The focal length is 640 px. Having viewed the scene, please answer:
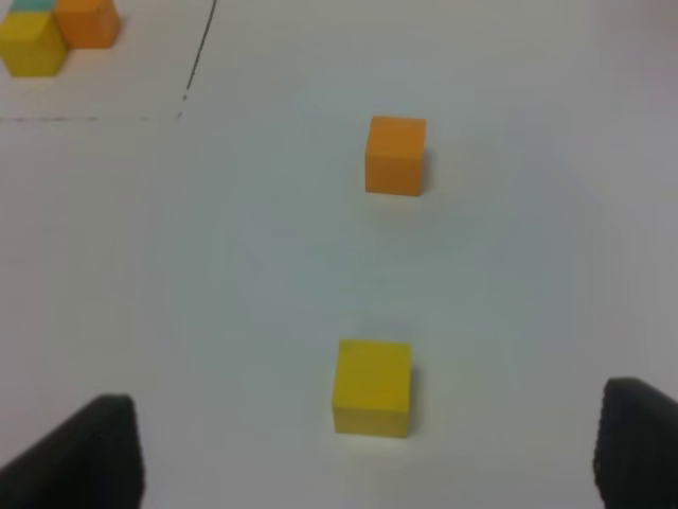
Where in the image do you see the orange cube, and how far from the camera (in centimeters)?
(396, 155), 37.1 centimeters

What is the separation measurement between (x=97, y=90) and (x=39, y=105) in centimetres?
4.0

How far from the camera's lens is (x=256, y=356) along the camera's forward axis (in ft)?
1.09

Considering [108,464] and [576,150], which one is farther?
[576,150]

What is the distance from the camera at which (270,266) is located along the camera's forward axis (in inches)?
14.37

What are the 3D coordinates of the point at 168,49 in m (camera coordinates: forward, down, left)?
(0.485, -0.154, 0.129)

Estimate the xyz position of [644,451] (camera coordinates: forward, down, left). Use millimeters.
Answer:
(102, 31, -48)

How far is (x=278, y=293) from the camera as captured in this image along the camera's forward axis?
354 millimetres

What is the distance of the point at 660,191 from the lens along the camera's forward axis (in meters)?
0.40

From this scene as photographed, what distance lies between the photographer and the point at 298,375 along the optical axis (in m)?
0.33

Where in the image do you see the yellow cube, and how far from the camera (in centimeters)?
(372, 388), 28.8 centimeters

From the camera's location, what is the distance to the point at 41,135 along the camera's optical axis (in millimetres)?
430

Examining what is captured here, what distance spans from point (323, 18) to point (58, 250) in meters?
0.27

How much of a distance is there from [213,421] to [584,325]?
0.20 meters

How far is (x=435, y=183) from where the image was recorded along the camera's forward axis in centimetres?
40.3

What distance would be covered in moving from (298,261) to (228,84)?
0.544 feet

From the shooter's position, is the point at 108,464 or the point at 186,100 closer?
the point at 108,464

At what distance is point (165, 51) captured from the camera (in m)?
0.48

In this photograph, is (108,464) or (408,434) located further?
(408,434)
